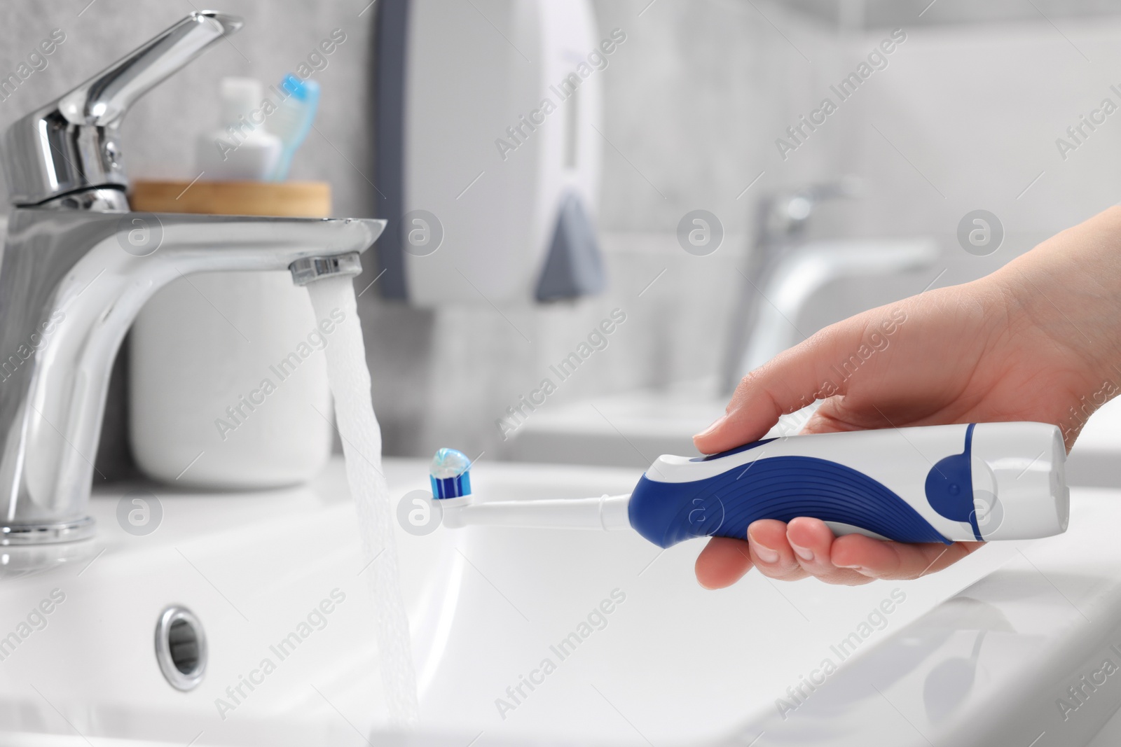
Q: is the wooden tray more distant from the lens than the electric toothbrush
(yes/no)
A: Yes.
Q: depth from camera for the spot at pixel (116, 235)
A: The spot at pixel (116, 235) sits about 27.5 inches away.
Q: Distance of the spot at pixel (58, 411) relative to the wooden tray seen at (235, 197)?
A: Estimated: 5.8 inches.
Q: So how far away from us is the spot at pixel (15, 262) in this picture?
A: Its depth is about 28.1 inches.
